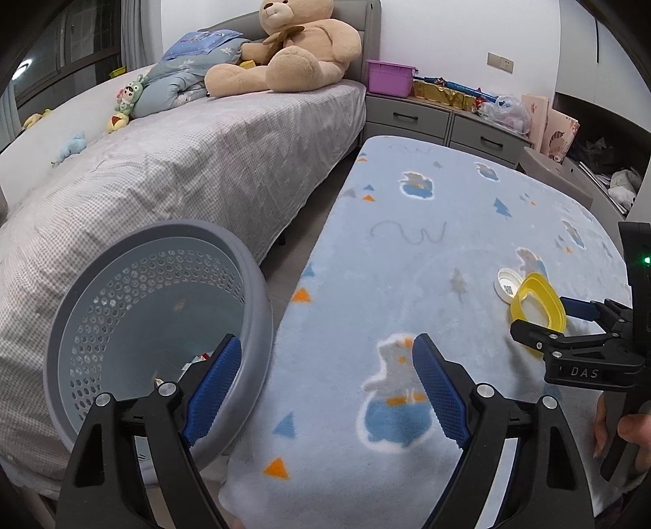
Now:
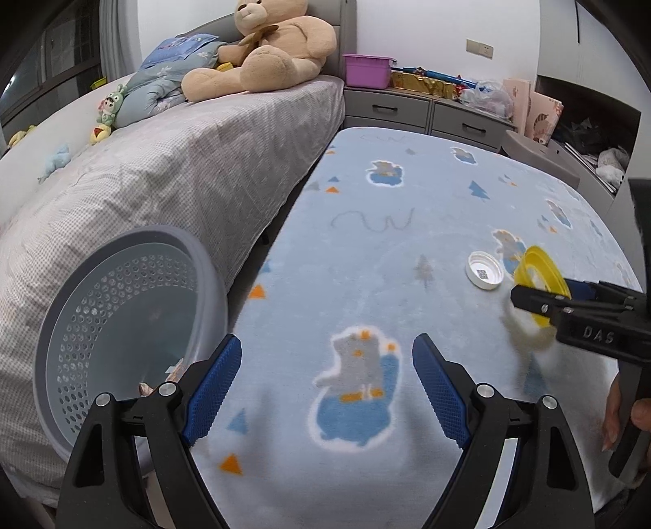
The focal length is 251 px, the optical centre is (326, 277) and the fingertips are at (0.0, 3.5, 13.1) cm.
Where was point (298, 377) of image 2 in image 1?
[347, 381]
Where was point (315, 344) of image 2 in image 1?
[362, 350]
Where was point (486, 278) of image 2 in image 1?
[512, 293]
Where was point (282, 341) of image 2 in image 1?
[330, 346]
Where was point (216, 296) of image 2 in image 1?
[263, 297]
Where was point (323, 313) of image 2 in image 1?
[368, 319]
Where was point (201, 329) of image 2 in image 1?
[251, 330]
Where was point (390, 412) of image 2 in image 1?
[431, 415]
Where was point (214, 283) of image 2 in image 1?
[260, 284]
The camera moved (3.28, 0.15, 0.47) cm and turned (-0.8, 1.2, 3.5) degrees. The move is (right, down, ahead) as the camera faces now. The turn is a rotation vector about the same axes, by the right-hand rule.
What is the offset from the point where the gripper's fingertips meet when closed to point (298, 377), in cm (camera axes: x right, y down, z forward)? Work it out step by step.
In image 1: (347, 381)
Lens distortion: small
With the camera's turn undone = (347, 381) rotated by (0.8, -1.2, -3.5) degrees = (348, 375)
Parallax in x = 348 - 298 = 50 px
Pixels from centre = 348 - 326 = 22 px
Depth = (focal length × move right - pixels from centre × move ahead) / parallax = (251 × 3.28 - 22 × 0.47) / 50 = (823.28 - 10.34) / 50 = 812.94 / 50 = 16.3 cm
Right of the camera ≈ -1.9 cm
Down from the camera ≈ 6.9 cm
Offset = (right, down, depth) - fingertips = (-1.9, 6.9, 16.3) - (0.0, 3.5, 13.1) = (-1.9, 3.4, 3.2) cm
Between the fingers? no
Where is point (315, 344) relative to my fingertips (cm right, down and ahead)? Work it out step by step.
In image 1: (362, 350)
Lens distortion: small
With the camera's turn undone = (362, 350) rotated by (0.8, -1.2, -3.5) degrees = (361, 344)
Parallax in x = 361 - 315 = 46 px
Pixels from centre = 361 - 326 = 35 px
Depth = (focal length × move right - pixels from centre × move ahead) / parallax = (251 × 3.28 - 35 × 0.47) / 46 = (823.28 - 16.45) / 46 = 806.83 / 46 = 17.5 cm
Right of the camera = (x - centre x) × depth / focal length = (315 - 326) × 17.5 / 251 = -0.8 cm
Down from the camera = (y - centre y) × depth / focal length = (344 - 277) × 17.5 / 251 = 4.7 cm
Offset = (right, down, depth) - fingertips = (-0.8, 4.7, 17.5) - (0.0, 3.5, 13.1) = (-0.8, 1.2, 4.4) cm
Between the fingers? no
